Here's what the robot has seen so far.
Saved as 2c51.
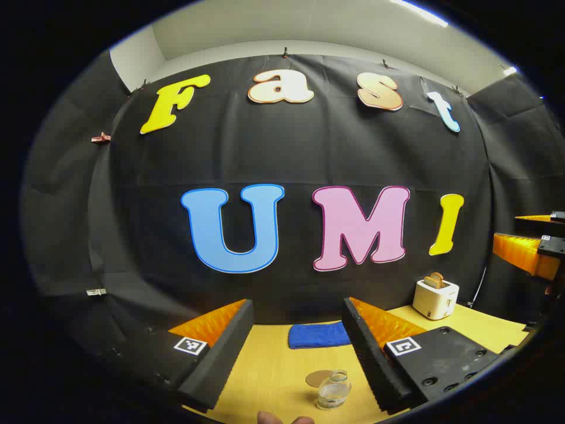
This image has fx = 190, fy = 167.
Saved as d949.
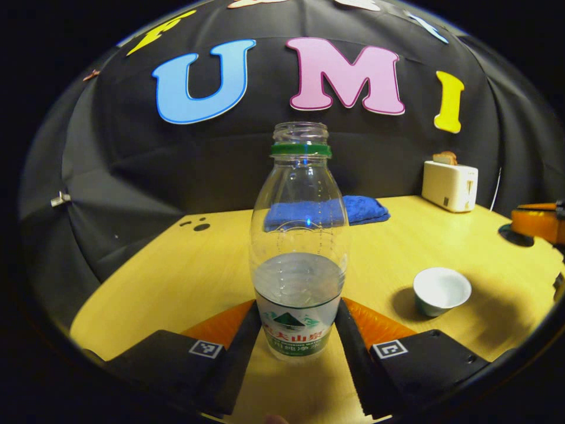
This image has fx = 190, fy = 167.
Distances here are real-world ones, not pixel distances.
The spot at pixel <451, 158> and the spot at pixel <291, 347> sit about 740 millimetres from each other.
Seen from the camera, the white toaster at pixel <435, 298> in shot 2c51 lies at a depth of 496 millimetres.
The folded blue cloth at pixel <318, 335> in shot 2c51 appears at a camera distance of 545 millimetres.
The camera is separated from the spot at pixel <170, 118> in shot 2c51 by 569 millimetres.
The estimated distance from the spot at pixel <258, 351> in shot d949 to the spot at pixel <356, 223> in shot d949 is 381 millimetres.
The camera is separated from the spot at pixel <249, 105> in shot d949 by 426 millimetres.
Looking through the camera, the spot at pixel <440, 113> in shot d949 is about 406 millimetres away.
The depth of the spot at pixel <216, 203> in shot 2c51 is 568 millimetres.
